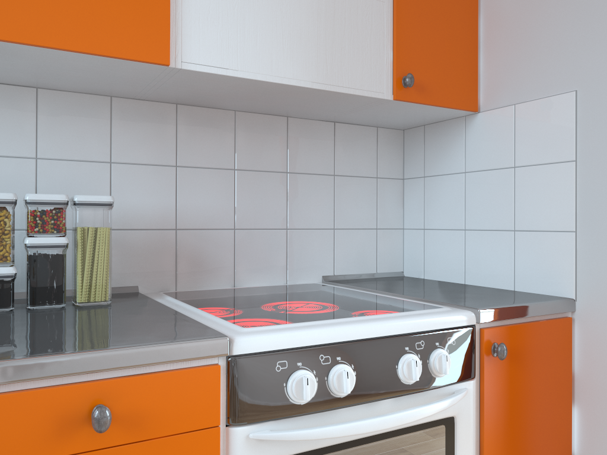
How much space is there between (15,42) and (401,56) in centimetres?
99

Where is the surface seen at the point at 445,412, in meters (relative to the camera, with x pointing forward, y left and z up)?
(1.16, -0.35, -0.42)

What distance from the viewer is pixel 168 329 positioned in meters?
0.97

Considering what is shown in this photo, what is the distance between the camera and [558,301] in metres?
1.35

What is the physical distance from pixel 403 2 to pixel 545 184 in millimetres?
653

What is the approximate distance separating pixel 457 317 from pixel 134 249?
0.89 meters

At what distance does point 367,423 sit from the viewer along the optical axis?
0.99 m

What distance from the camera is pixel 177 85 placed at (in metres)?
1.35

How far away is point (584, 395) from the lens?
1.36 m

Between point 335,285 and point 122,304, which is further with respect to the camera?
point 335,285

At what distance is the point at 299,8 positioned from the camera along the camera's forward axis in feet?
4.44

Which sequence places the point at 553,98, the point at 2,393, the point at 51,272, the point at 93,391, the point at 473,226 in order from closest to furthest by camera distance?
the point at 2,393 → the point at 93,391 → the point at 51,272 → the point at 553,98 → the point at 473,226

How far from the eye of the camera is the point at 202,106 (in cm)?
159

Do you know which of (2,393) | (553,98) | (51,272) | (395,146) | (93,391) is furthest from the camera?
(395,146)

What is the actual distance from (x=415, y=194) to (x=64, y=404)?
143 centimetres

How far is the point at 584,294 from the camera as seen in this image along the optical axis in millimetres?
1364

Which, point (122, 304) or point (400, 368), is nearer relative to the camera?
point (400, 368)

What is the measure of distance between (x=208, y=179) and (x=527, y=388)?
1037 mm

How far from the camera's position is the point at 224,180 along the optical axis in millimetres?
1624

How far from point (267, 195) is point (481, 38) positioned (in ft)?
2.76

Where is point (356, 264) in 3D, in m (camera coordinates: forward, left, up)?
(1.87, -0.24, -0.15)

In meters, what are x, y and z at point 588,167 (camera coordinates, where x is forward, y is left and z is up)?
(1.36, -0.78, 0.14)

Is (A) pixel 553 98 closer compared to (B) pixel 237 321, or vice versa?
(B) pixel 237 321
